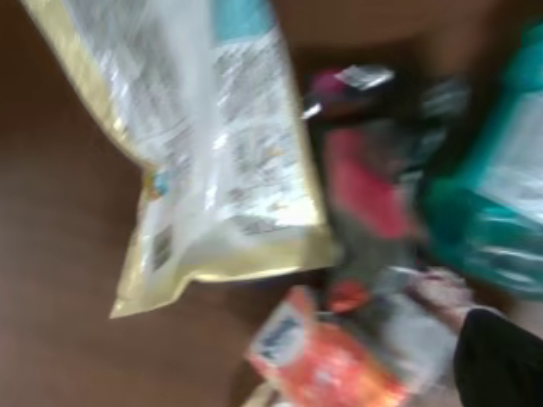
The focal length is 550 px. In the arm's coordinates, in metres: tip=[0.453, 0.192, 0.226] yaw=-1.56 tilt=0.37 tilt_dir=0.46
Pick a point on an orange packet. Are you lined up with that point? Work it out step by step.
Orange packet: pixel (306, 355)
Going straight down, the gripper lands at: (256, 162)
Offset right in the image: about 0.028 m
Offset up in the image: about -0.100 m
Image right, in the arm's axes = (cos(yaw), sin(yaw)) = (cos(-1.56), sin(-1.56)) = (0.011, -1.000)
Image up, in the arm's axes = (-sin(yaw), cos(yaw)) = (1.000, 0.011)
Move = offset right * image right + offset up * image up = 0.028 * (0.011, -1.000) + (-0.100) * (1.000, 0.011) = (-0.100, -0.029) m
Goal = tip + move = (0.453, 0.192) + (-0.100, -0.029) = (0.353, 0.163) m
Distance to move = sqrt((-0.100)^2 + (-0.029)^2) = 0.104 m
Lined up (within 0.02 m)? 0.104 >= 0.02, so no
